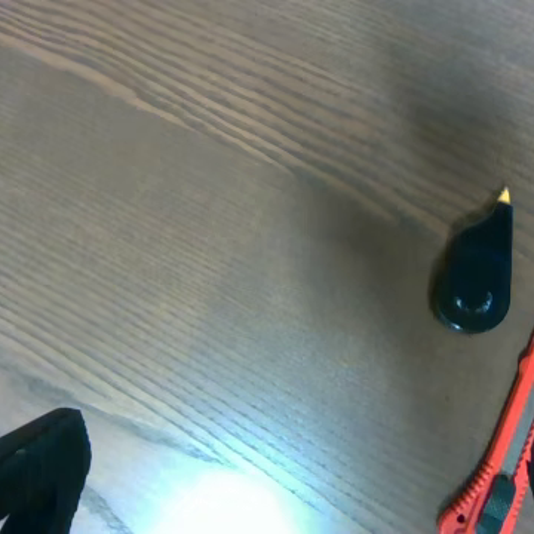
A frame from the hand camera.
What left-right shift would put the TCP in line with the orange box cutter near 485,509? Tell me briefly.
Something like 103 millimeters to the right.
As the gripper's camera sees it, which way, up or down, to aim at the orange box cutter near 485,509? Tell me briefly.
Head down to aim at the orange box cutter near 485,509.
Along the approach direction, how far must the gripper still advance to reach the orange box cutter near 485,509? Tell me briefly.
Around 114 millimeters to go.
